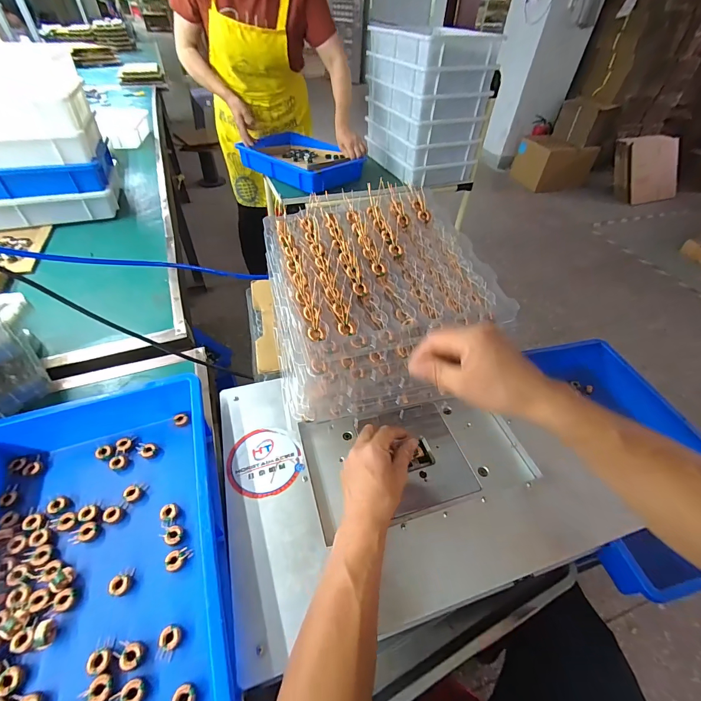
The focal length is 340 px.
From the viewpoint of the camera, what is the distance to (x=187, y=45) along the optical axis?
112.4cm

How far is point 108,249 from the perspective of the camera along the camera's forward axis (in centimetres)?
88.2

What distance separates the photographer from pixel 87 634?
0.351m

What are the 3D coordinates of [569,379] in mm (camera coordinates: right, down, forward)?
(488, 64, 761)

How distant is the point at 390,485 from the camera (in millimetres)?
390

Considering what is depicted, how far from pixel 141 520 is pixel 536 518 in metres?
0.506

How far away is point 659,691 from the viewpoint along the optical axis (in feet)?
2.743

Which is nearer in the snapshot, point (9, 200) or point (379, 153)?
point (9, 200)

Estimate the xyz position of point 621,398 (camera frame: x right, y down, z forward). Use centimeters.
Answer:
(54.9, 9.6, 69.4)

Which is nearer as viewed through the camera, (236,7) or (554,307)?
(236,7)

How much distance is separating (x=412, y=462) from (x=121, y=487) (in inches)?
15.72

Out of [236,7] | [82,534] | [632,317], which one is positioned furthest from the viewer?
[632,317]

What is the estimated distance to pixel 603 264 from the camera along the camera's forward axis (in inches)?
68.19

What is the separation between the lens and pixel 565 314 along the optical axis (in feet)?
5.678

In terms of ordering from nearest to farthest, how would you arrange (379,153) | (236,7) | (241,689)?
(241,689) → (236,7) → (379,153)

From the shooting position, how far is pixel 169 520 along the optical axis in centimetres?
42.4

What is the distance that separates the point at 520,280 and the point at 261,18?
5.181ft

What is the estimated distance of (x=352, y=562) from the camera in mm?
338

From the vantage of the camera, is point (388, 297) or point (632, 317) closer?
point (388, 297)

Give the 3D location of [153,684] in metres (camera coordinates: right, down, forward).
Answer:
(-0.192, 0.324, 0.332)

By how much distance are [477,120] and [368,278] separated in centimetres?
103.1

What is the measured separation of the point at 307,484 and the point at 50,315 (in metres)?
0.590

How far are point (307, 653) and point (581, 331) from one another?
184.8 centimetres
